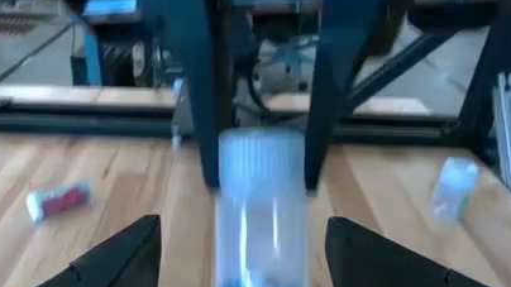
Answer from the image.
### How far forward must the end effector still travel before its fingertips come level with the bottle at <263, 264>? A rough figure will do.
0.02 meters.

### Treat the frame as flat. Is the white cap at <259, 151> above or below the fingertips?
Above.

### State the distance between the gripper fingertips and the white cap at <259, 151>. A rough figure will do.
0.04 meters.

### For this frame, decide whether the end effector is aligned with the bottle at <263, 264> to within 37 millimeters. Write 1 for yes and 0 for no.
1

